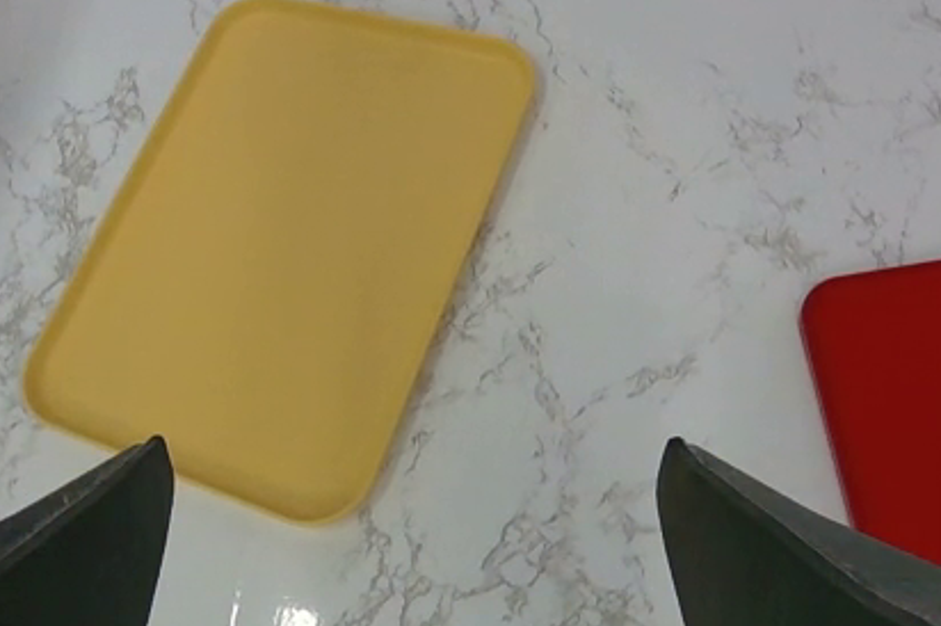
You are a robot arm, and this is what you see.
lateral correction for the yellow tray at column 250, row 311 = left
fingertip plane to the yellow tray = 10.3 inches
